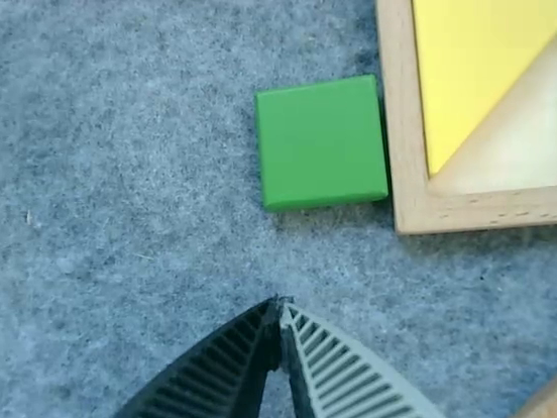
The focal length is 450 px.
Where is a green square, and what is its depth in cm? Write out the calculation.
Location: (322, 141)
Endpoints: (259, 150), (382, 136)
Apparent span = √((382 - 259)² + (150 - 136)²) = 124 px
Physical span ≈ 3.4 cm
Distance = focal length × physical span / apparent span = 450 × 3.4 / 124 = 12.3 cm
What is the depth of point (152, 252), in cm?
13.7
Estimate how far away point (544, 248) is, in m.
0.12
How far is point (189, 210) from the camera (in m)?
0.14
